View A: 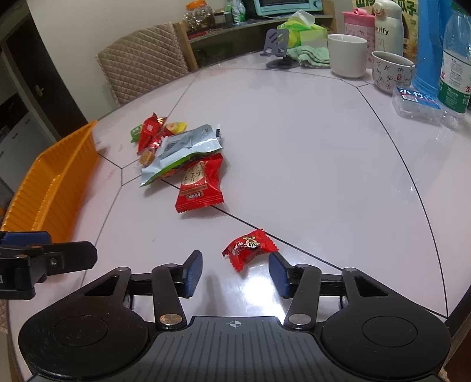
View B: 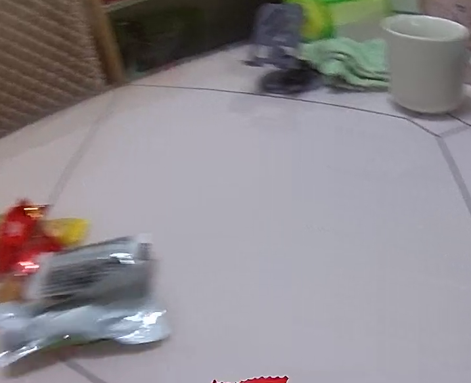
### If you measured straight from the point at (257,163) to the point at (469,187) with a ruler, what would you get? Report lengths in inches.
approx. 7.2 in

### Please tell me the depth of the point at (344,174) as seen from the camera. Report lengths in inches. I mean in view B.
approx. 15.8 in

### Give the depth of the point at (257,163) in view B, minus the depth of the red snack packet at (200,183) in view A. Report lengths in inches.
8.8 in

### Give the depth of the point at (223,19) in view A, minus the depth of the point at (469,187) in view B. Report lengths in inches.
17.7 in

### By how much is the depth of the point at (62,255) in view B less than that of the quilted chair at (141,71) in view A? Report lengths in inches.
22.9 in

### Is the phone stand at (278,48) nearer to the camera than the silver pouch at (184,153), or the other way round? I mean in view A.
the silver pouch

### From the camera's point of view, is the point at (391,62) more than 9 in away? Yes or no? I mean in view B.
yes

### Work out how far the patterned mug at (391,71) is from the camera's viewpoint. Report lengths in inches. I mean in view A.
approx. 9.9 in

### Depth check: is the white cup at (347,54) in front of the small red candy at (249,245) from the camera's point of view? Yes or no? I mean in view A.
no

